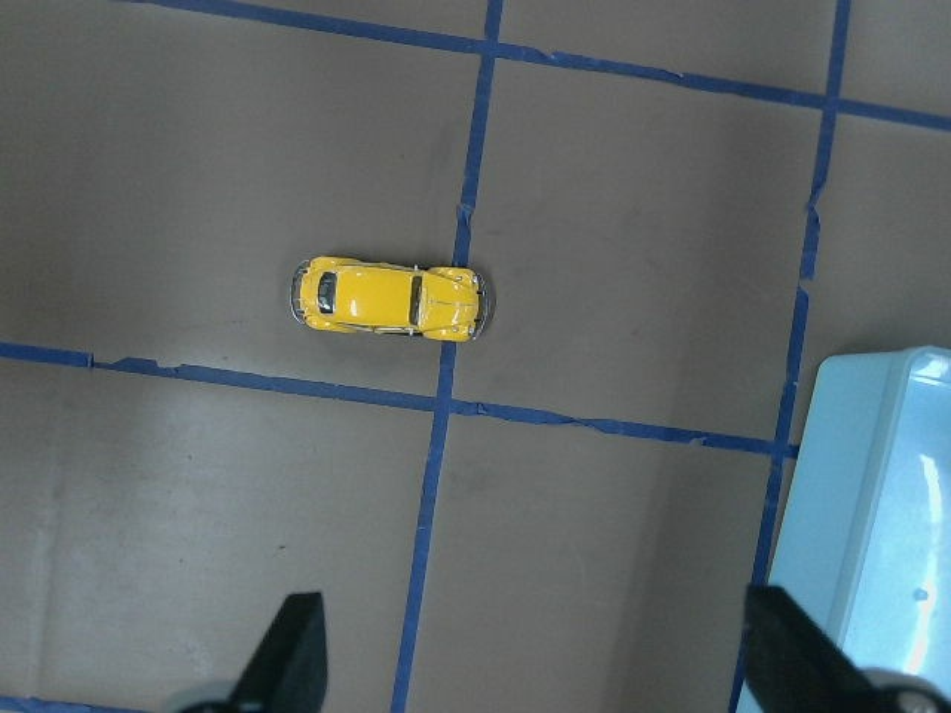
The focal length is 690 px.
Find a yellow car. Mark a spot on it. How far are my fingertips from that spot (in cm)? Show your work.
Where the fingertips would meet: pixel (530, 610), depth ≈ 16.0 cm
Yellow car: pixel (338, 293), depth ≈ 42.4 cm
Ahead = object depth - fingertip depth = 42.4 - 16.0 = 26.4 cm
Right of the fingertips ≈ -10.1 cm
Down from the fingertips ≈ -9.6 cm
Straight-line distance = sqrt(ahead^2 + right^2 + down^2) = sqrt(26.4^2 + (-10.1)^2 + (-9.6)^2) = 29.9 cm
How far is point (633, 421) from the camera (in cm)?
47.6
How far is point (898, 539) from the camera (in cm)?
49.0
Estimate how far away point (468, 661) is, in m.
0.478
